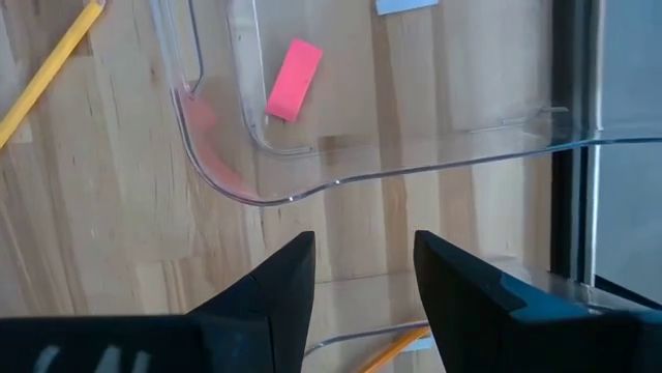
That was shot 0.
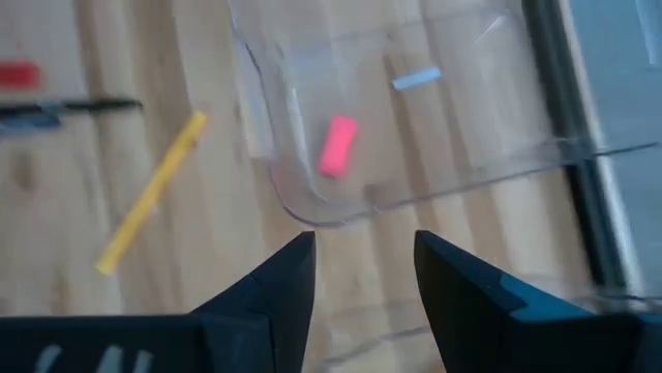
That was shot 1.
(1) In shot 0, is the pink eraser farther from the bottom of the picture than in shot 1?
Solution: yes
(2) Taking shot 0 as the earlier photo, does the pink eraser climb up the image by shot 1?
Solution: no
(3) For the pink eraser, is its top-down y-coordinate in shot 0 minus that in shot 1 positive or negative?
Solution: negative
